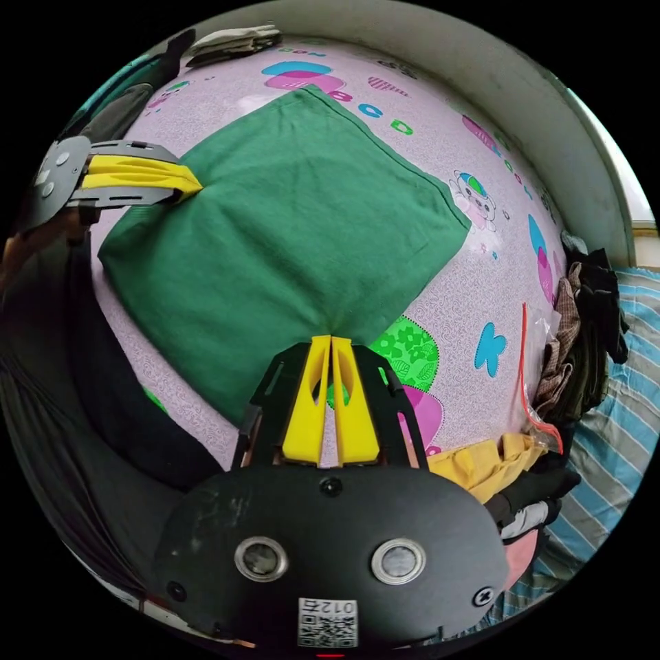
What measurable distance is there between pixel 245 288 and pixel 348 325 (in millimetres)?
107

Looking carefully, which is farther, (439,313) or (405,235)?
(439,313)

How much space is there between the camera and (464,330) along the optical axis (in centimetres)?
23.8

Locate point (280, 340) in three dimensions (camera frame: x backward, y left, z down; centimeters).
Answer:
(-18.2, 4.6, 0.4)

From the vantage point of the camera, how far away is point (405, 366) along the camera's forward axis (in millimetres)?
225

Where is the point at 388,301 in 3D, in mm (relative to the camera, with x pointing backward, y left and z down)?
(-194, -63, -37)

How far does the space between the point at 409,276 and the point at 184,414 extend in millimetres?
307

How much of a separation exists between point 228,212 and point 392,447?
229mm

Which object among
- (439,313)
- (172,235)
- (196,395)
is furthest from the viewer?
(439,313)

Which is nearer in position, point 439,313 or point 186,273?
point 186,273

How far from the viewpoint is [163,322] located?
0.514ft

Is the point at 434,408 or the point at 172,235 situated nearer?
the point at 172,235

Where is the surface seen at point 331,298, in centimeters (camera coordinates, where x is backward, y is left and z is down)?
(-18.4, -0.3, -3.7)

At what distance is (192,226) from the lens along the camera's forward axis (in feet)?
0.496

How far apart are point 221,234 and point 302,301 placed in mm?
108

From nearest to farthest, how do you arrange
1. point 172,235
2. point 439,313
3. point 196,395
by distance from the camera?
point 172,235 → point 196,395 → point 439,313

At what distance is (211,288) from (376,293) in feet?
0.539

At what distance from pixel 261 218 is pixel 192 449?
0.275 meters

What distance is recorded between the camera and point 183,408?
185 mm

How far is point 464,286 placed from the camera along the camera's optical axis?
234mm

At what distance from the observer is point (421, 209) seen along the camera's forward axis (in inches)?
7.67

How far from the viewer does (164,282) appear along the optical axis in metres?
0.150

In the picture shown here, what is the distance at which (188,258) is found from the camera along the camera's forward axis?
0.508 ft
